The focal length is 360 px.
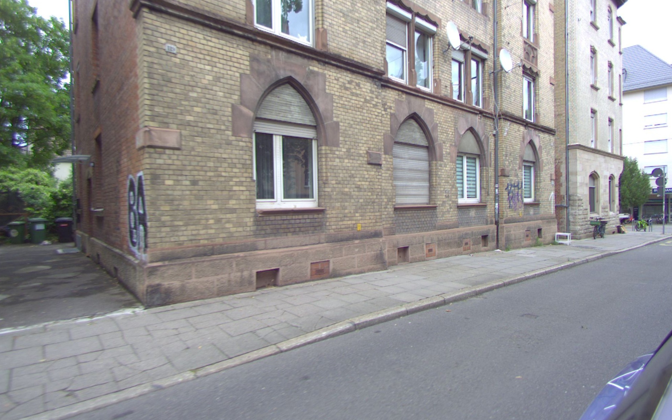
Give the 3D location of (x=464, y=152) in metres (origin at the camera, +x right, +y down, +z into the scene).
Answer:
(4.33, -1.86, 12.15)

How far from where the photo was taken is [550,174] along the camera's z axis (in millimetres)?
15781

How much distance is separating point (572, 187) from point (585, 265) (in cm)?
1003

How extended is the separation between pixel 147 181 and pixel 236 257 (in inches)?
72.2

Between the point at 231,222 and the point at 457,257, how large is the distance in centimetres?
698

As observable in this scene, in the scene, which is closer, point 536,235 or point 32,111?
point 536,235

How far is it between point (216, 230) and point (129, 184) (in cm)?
187

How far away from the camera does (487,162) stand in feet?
41.7

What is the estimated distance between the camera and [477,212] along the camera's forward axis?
1225 cm

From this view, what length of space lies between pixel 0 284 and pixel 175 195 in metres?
4.90

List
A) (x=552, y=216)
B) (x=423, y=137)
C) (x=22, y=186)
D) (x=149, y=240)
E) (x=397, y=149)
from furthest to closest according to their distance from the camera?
1. (x=22, y=186)
2. (x=552, y=216)
3. (x=423, y=137)
4. (x=397, y=149)
5. (x=149, y=240)

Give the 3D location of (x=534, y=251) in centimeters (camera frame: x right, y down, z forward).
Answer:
(680, 137, 1241)

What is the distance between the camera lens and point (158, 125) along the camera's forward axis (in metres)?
5.41

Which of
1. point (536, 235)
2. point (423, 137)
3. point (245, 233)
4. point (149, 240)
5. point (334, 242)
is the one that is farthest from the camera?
point (536, 235)

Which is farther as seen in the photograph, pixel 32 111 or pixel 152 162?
pixel 32 111

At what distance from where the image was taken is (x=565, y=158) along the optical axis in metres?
18.8

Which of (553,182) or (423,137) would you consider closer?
(423,137)

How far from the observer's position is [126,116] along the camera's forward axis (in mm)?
6297

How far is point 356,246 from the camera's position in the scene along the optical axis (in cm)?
805

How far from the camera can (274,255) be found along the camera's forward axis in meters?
6.69

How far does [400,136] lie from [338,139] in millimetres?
2642

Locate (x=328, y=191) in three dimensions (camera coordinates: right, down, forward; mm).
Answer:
(-154, -390, 7632)

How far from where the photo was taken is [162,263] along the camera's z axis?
543 centimetres
